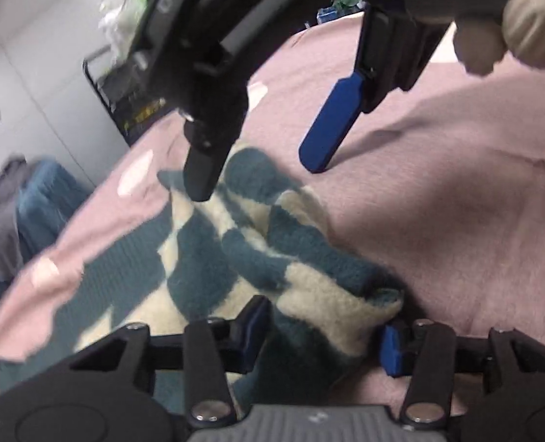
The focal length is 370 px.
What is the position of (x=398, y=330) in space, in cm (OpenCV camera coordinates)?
(3.6, 3.2, 9.9)

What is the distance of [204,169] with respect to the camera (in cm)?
13.1

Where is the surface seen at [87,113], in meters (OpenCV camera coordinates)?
(-0.710, -0.397, 1.211)

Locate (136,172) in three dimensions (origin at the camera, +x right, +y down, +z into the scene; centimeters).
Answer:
(-16.7, -5.8, 41.9)

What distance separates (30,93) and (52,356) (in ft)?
4.112

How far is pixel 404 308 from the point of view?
0.382ft

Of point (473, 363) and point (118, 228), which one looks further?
point (118, 228)

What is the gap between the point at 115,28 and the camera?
757mm

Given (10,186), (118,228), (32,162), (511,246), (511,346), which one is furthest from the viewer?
(32,162)

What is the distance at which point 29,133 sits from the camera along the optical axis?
116.5cm

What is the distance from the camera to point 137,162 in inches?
17.16

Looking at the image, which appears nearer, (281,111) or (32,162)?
(281,111)

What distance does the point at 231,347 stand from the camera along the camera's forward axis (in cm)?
9.8

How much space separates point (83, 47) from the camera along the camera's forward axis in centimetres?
108.2

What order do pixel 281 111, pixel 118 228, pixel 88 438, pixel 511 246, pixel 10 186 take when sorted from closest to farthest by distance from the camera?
1. pixel 88 438
2. pixel 511 246
3. pixel 281 111
4. pixel 118 228
5. pixel 10 186

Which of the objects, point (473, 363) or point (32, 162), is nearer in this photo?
point (473, 363)

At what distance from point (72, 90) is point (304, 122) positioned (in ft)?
4.201

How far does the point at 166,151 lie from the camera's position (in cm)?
35.8

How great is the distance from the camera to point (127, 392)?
6.4cm

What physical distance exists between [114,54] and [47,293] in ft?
2.223

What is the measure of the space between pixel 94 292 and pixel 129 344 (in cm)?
20.4

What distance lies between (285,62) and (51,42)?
120.2 centimetres

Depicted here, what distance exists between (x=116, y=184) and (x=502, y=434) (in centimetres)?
47.2
